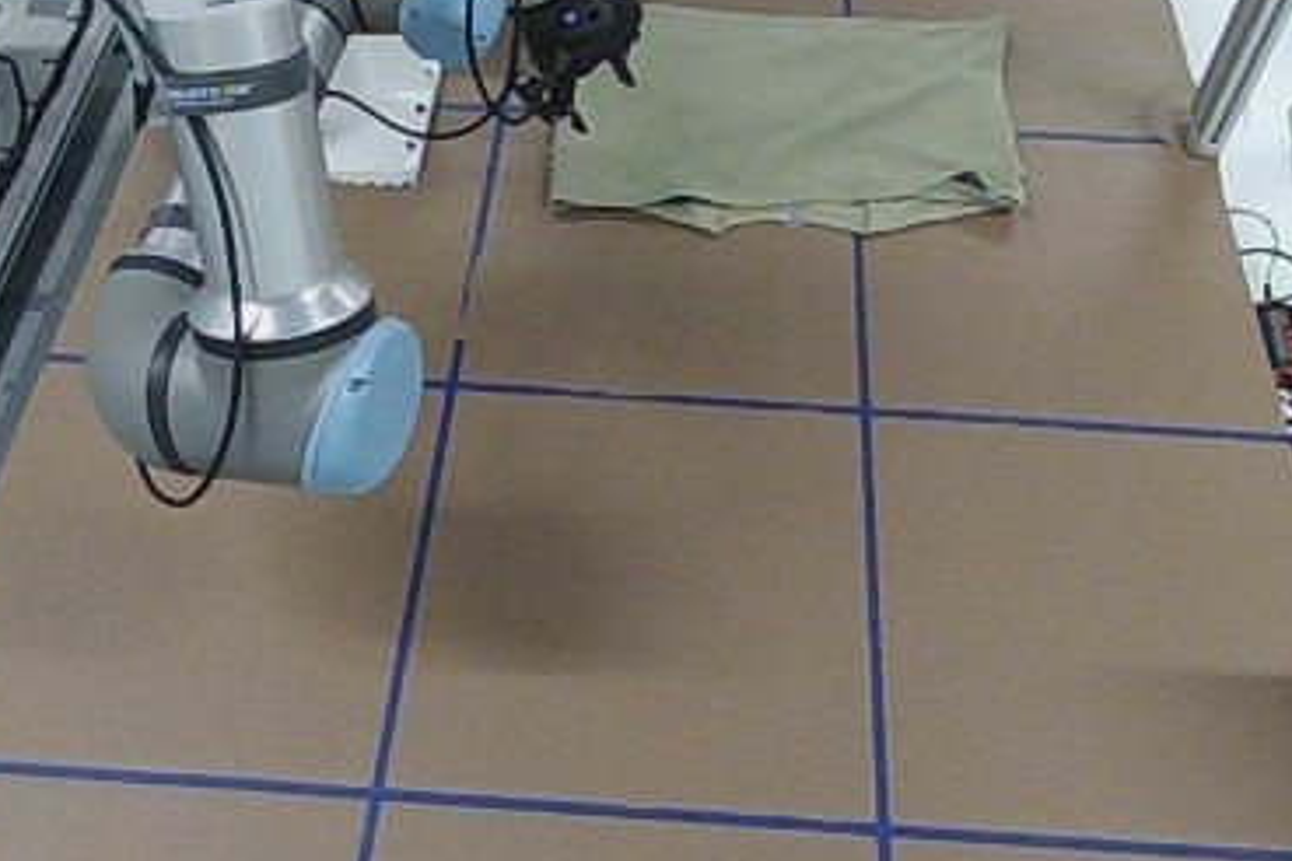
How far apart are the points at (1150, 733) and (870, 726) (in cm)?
22.7
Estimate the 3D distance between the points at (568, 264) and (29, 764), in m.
0.680
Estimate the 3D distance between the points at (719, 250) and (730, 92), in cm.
23.5
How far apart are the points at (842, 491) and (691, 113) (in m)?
0.508
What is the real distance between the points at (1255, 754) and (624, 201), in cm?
79.4
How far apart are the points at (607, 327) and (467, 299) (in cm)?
14.6
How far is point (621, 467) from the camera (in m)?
1.194
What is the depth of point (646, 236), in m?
1.359
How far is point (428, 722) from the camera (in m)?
1.054
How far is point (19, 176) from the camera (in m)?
2.431
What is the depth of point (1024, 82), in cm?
151.3
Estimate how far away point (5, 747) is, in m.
1.040
